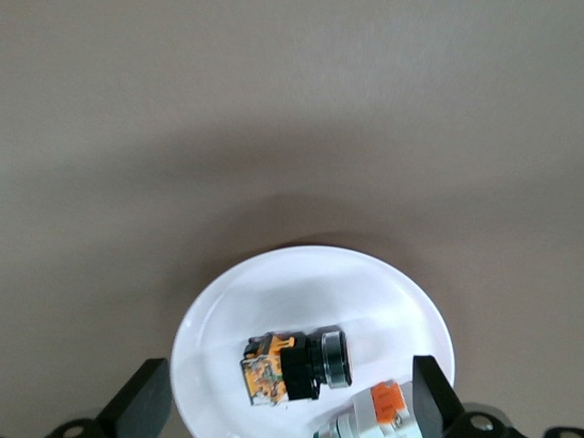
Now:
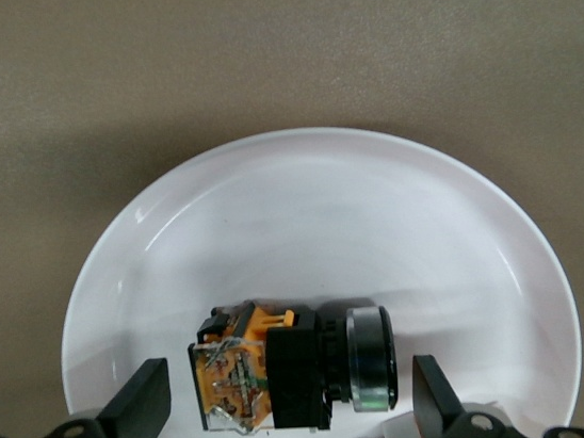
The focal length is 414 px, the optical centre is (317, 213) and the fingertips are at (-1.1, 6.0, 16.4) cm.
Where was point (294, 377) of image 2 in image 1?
[296, 373]
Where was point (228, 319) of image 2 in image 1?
[258, 344]
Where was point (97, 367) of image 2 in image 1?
[188, 376]
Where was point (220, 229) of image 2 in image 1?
[250, 295]
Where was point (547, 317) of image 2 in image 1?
[433, 326]
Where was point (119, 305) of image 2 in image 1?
[197, 341]
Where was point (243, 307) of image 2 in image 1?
[266, 336]
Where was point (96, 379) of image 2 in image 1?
[188, 383]
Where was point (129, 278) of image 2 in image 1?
[202, 327]
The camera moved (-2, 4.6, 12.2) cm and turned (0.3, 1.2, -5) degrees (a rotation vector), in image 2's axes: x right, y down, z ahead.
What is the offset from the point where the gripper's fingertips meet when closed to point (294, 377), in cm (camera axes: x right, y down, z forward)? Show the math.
Match in image 1: (296, 373)
Lens distortion: small
With the camera's turn undone = (296, 373) rotated by (-0.3, -1.2, 5) degrees = (273, 373)
Disparity in x = 273 - 294 = -21 px
Pixels from centre = 273 - 317 = -44 px
Depth = (focal length × move right - pixels from centre × move ahead) / disparity = (414 × (-2) - (-44) × 12.2) / (-21) = (-828 - (-536.8)) / (-21) = -291.2 / (-21) = 13.9 cm
Right of the camera = (x - centre x) × depth / focal length = (294 - 317) × 13.9 / 414 = -0.8 cm
Down from the camera = (y - centre y) × depth / focal length = (377 - 213) × 13.9 / 414 = 5.5 cm
Offset = (right, down, depth) - fingertips = (-0.8, 5.5, 13.9) - (-1.1, 6.0, 16.4) = (0.3, -0.5, -2.5) cm
Would the fingertips close on that exact spot? yes
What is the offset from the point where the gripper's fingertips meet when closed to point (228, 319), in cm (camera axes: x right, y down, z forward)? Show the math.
Match in image 1: (258, 344)
Lens distortion: small
With the camera's turn undone = (258, 344) rotated by (-0.3, -1.2, 5) degrees = (238, 341)
Disparity in y = 341 - 319 = 22 px
Pixels from centre = 341 - 213 = 128 px
Depth = (focal length × move down - pixels from centre × move ahead) / disparity = (414 × 4.6 - 128 × 12.2) / 22 = (1904.4 - 1561.6) / 22 = 342.8 / 22 = 15.6 cm
Right of the camera = (x - centre x) × depth / focal length = (228 - 317) × 15.6 / 414 = -3.4 cm
Down from the camera = (y - centre y) × depth / focal length = (319 - 213) × 15.6 / 414 = 4.0 cm
Offset = (right, down, depth) - fingertips = (-3.4, 4.0, 15.6) - (-1.1, 6.0, 16.4) = (-2.3, -2.0, -0.8) cm
Would the fingertips close on that exact spot? no
